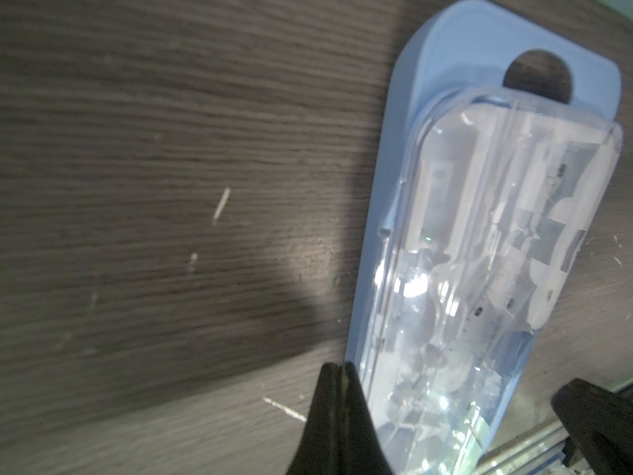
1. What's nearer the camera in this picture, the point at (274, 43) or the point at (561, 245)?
point at (274, 43)
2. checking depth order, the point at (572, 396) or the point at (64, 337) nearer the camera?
point at (64, 337)
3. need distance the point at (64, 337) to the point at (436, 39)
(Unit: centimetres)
12.4
